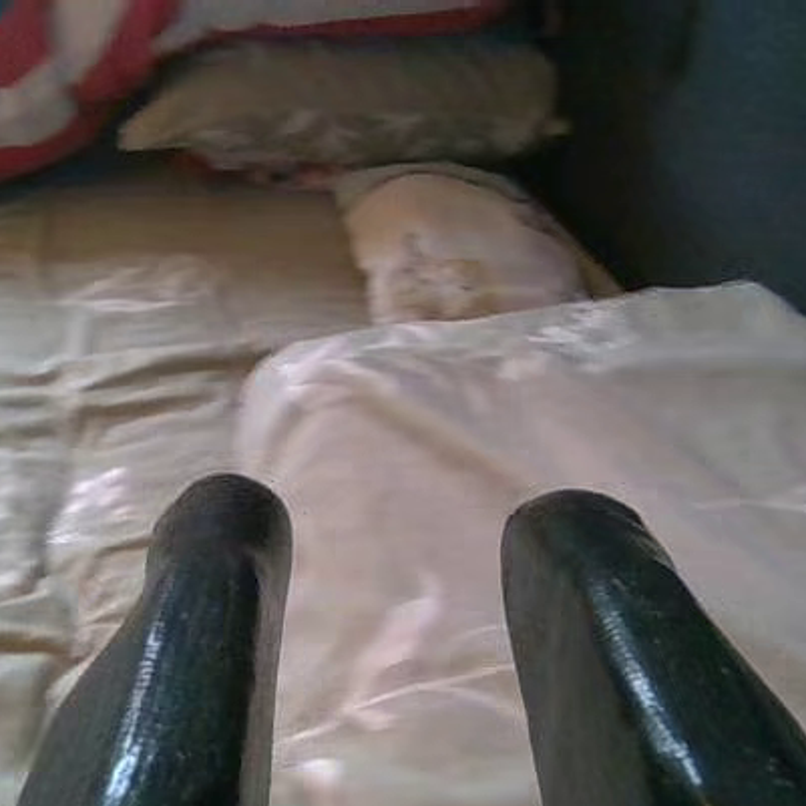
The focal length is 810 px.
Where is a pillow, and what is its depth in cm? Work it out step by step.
Location: (276, 105)
Edge pixels: (143, 107), (553, 100)
Size in the image = √((553 - 143)² + (107 - 100)²) = 410 px
True size ≈ 42.0 cm
Distance from the camera = focal length · true size / size in the image = 810 · 42.0 / 410 = 83.0 cm
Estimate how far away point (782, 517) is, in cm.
38.3
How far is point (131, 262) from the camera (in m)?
0.78
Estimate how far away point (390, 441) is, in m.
0.42
